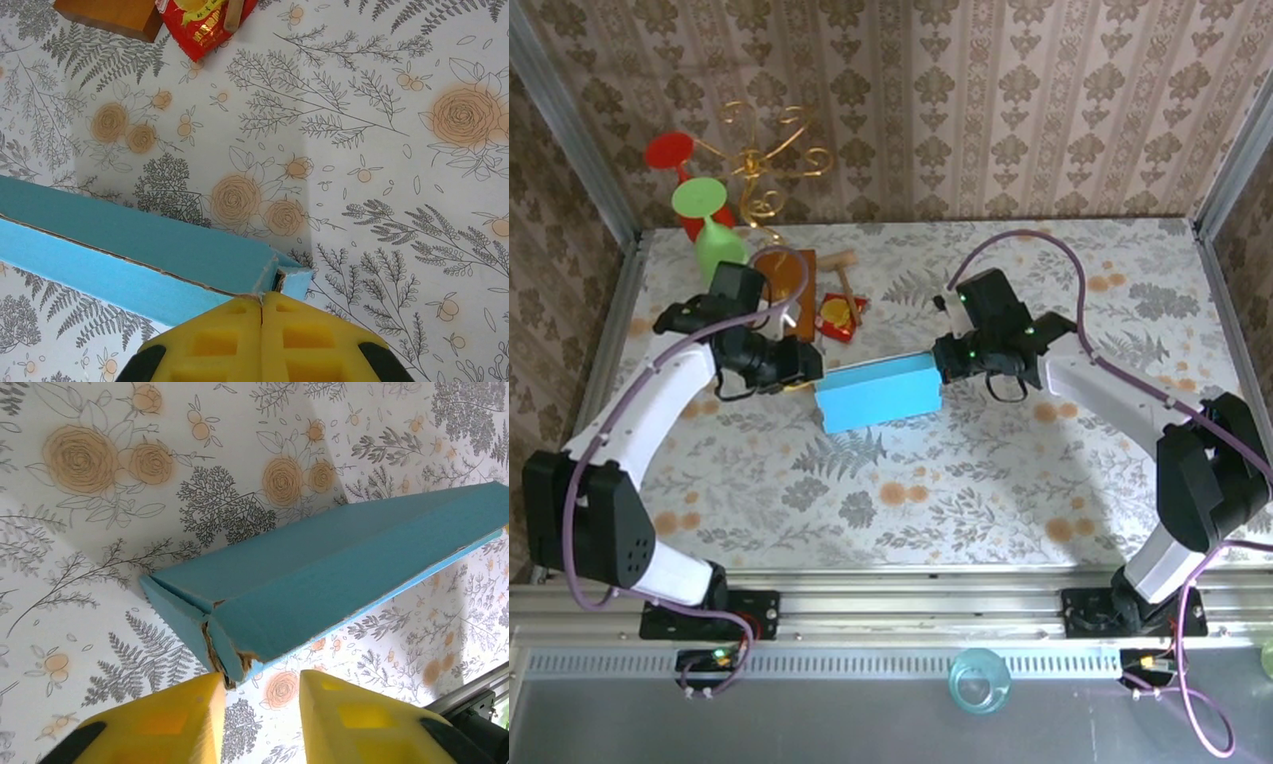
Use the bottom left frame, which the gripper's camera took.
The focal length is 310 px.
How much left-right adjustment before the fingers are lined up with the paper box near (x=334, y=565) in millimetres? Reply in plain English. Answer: With respect to the gripper tips, the lateral displacement of the paper box near (x=334, y=565) is 32 millimetres to the right.
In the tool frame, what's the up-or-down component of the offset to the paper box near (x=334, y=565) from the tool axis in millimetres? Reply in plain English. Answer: In the gripper's frame, the paper box near (x=334, y=565) sits relative to its pointing line, up or down, at 15 millimetres up.
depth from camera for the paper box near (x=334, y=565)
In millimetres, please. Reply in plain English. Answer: From the lens, the paper box near (x=334, y=565) is about 139 millimetres away.
